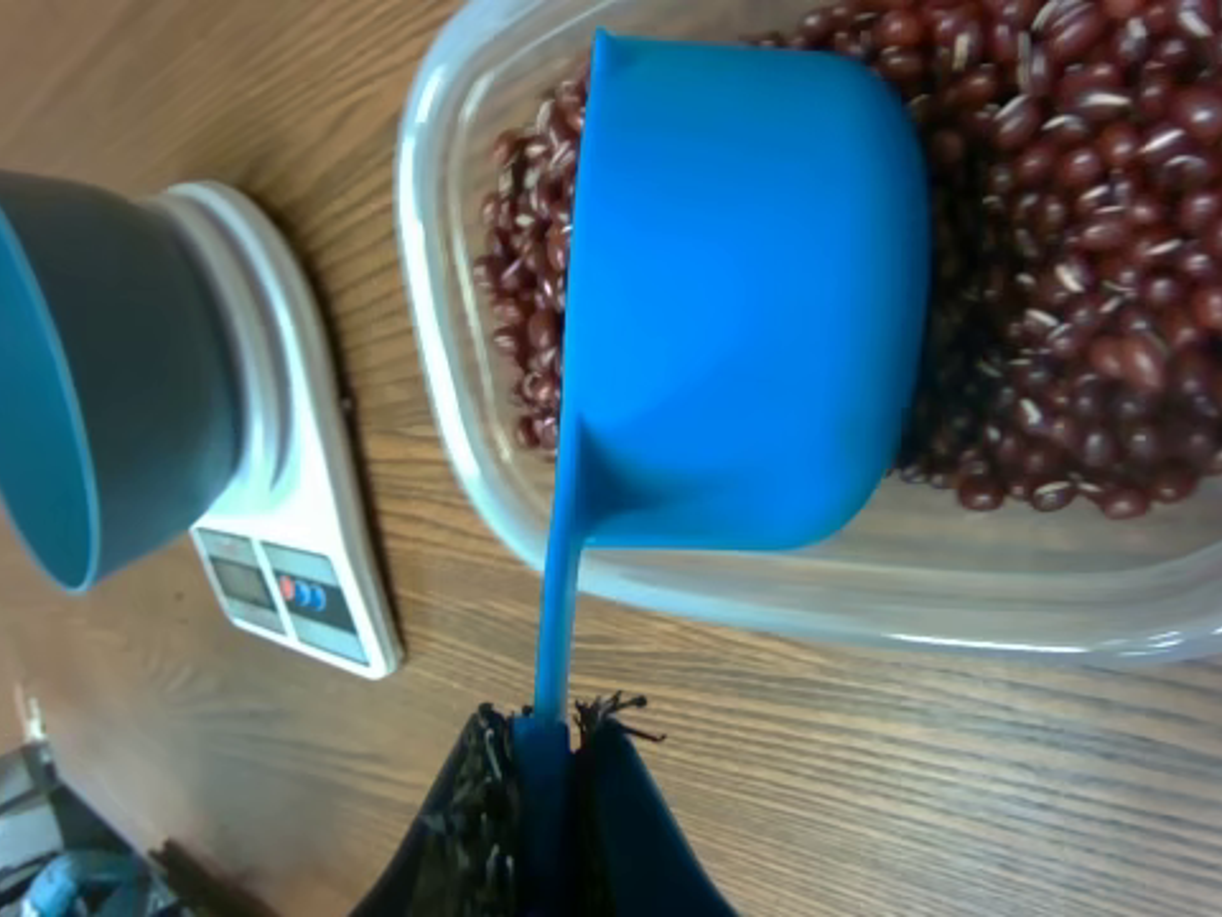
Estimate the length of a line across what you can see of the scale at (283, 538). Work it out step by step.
Actual span ≈ 21.8 cm
Edge pixels: (199, 183), (311, 656)
Apparent span = √((311 - 199)² + (656 - 183)²) = 486 px
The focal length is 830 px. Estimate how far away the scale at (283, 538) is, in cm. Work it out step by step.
Depth = focal length · actual span / apparent span = 830 · 21.8 / 486 = 37.2 cm
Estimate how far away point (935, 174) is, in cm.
13.6
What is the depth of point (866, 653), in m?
0.210
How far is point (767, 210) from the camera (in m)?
0.106
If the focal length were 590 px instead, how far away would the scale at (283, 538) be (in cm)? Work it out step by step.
Depth = focal length · actual span / apparent span = 590 · 21.8 / 486 = 26.5 cm
